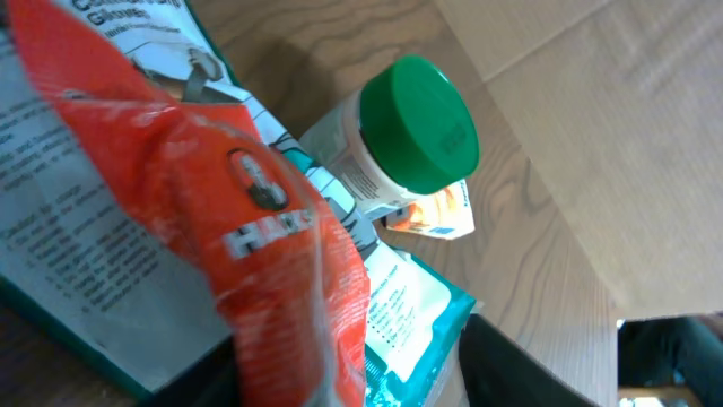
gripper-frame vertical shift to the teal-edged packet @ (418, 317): Down 6.7 cm.
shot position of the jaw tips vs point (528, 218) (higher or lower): Lower.
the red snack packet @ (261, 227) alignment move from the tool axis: Left 2.1 cm and up 3.4 cm.
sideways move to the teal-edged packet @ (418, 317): Right 2.9 cm.
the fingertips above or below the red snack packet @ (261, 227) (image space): Below.
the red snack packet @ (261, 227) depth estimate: 7.7 cm.
